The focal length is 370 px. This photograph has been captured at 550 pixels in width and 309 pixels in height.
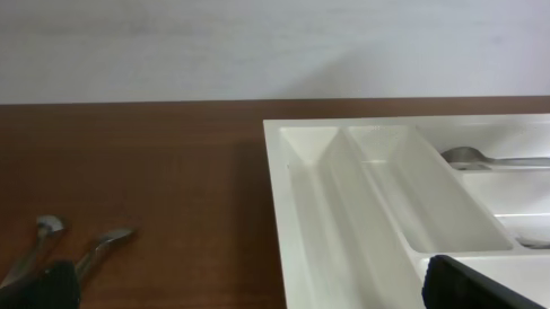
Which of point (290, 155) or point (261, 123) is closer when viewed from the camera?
point (290, 155)

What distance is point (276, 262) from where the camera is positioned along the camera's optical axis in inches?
12.62

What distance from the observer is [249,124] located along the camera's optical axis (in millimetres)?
540

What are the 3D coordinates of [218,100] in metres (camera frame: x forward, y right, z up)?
(0.611, -0.096, 0.090)

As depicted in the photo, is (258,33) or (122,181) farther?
(258,33)

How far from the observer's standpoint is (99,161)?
44.7 centimetres

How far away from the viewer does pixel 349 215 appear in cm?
37.1

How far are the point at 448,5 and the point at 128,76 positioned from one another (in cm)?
51.5

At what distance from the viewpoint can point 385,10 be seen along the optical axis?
22.30 inches

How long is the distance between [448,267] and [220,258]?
257mm

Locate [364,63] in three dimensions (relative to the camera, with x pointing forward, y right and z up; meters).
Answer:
(0.603, 0.144, 0.148)

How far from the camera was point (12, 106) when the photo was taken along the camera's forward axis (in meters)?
0.579

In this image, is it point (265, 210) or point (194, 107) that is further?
point (194, 107)

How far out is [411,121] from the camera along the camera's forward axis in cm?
45.3

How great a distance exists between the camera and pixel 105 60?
0.565 meters

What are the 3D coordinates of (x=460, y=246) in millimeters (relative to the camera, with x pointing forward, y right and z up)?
(333, 163, -81)

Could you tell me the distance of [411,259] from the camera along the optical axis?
26.2 cm

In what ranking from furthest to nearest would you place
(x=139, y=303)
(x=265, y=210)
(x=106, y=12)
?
(x=106, y=12) → (x=265, y=210) → (x=139, y=303)

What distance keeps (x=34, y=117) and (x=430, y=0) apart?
636 mm

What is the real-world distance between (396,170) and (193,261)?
0.264m

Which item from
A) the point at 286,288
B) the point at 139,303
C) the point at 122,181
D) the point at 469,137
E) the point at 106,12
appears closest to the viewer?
the point at 286,288

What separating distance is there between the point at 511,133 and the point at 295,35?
323 millimetres

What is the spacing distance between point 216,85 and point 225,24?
0.324 feet
